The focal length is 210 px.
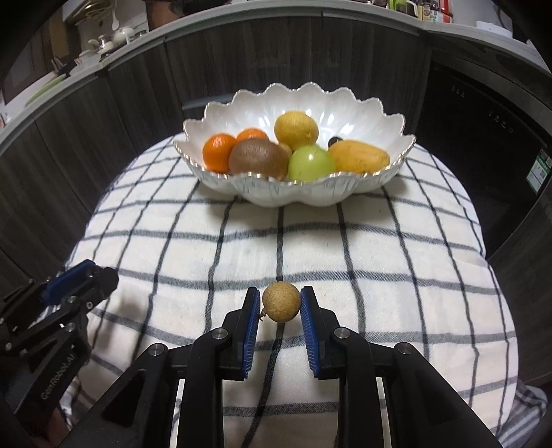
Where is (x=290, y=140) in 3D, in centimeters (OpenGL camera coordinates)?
(1.4, 11.9, -24.1)

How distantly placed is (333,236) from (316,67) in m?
0.723

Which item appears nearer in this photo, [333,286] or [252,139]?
[333,286]

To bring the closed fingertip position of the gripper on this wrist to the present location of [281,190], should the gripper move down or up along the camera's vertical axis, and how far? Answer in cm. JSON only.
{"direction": "up", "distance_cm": 7.2}

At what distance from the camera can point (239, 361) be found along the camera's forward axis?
6.4 centimetres

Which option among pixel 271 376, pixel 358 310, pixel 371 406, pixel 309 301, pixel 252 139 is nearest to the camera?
pixel 371 406

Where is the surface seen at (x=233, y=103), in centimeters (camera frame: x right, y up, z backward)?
(-7.5, 22.0, -29.3)

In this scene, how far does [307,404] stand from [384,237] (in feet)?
0.532

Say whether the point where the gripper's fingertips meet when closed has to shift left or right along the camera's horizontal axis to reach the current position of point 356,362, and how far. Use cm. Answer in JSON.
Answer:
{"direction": "right", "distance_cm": 2.4}

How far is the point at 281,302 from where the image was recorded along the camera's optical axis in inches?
4.24

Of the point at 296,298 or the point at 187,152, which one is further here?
the point at 187,152

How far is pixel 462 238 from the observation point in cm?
17.9

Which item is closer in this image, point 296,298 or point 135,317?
point 296,298

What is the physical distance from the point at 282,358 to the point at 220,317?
0.190 ft

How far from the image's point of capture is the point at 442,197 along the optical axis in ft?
0.719

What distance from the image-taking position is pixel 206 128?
0.265 m

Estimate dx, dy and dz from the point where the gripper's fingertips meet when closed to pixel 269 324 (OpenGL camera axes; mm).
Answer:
(-9, -29, -23)

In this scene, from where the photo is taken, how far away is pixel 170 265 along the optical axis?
18.8cm

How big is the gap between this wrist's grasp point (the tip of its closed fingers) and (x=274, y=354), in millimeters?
49

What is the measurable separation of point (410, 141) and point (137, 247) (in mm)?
320

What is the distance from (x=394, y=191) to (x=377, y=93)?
671mm

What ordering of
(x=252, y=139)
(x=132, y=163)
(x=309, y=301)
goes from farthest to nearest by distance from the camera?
(x=132, y=163) → (x=252, y=139) → (x=309, y=301)

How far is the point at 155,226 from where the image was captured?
8.66 inches

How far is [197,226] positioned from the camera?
21.7 centimetres

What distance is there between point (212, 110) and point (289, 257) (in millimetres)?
254

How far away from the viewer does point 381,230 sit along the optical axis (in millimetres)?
196

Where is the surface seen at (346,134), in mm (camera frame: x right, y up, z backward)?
(103, 158, -287)
